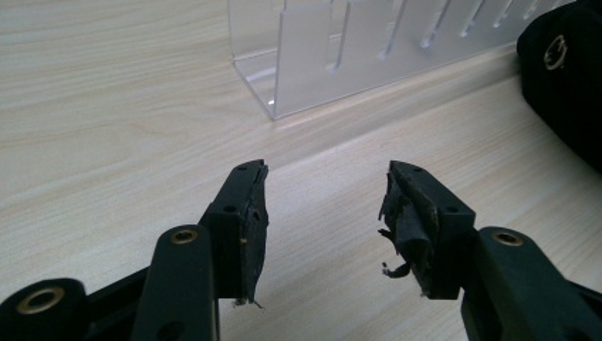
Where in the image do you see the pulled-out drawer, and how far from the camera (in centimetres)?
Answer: I can't see the pulled-out drawer here.
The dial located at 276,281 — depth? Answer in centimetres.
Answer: I can't see the dial here.
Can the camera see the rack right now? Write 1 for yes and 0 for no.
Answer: 1
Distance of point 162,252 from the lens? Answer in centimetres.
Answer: 6.5 centimeters
